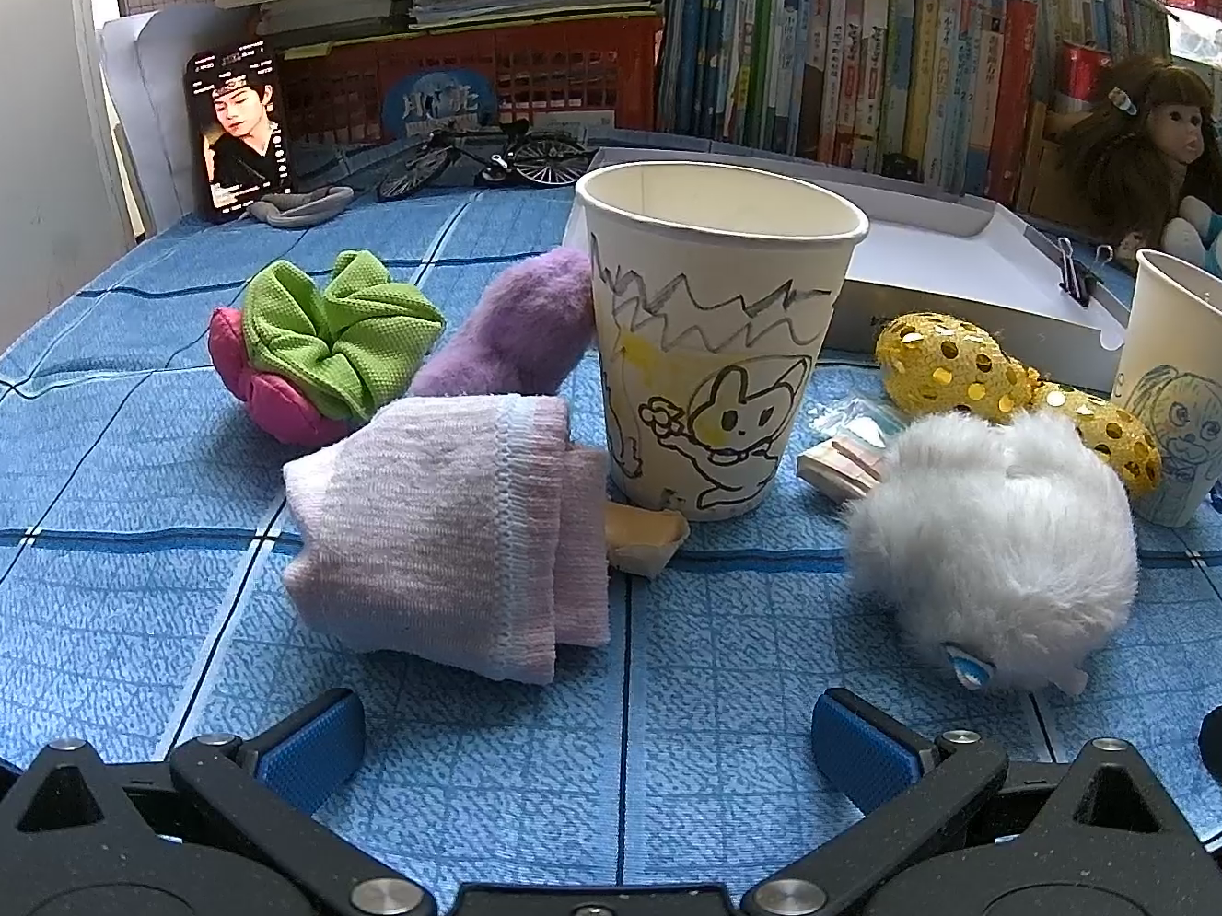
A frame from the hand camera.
Operator: If the rabbit drawing and the white fluffy ball swapped places, which way would the white fluffy ball have to move across the image, right or left?
Robot: Left.
Operator: To shove the white fluffy ball toward the middle of the image, which side of it do you press on, right or left?
Robot: Right.
Operator: With scissors working down from the picture's top, which of the green scrunchie or the pink folded sock at pixel column 450, row 541 do they reach first?
Robot: The green scrunchie.
Operator: Should a centred tool travel away from or towards the left side of the frame to grab the green scrunchie?
Robot: Towards.
Operator: If the image is cropped to the columns between its left edge and the green scrunchie's center, is the rabbit drawing's center inside the crop?
Robot: No.
